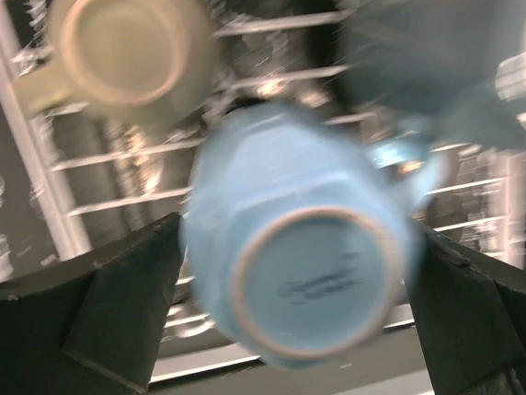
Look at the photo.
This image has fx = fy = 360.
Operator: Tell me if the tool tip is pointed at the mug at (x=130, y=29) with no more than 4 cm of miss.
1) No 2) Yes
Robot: 1
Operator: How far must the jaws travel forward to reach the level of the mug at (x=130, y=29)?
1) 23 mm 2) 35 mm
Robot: 2
